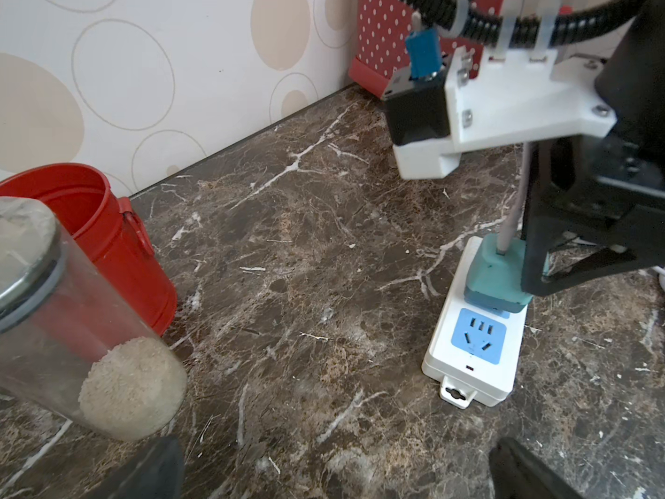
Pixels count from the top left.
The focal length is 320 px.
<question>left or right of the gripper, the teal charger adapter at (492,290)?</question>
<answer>Right, no doubt.</answer>
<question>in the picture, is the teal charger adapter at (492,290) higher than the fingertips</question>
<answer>Yes.</answer>
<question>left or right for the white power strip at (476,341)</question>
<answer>Right!</answer>
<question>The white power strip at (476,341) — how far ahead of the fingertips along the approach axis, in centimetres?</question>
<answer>About 12.3 centimetres, forward only.</answer>
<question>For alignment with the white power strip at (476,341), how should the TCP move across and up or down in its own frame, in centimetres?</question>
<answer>To center the white power strip at (476,341) on the tool axis, the gripper moves 10.5 centimetres to the right and 5.8 centimetres down.</answer>
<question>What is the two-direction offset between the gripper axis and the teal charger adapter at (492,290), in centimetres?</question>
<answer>Shift 11.1 centimetres to the right and 2.1 centimetres down.</answer>
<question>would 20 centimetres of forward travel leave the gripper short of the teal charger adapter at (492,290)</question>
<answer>no</answer>
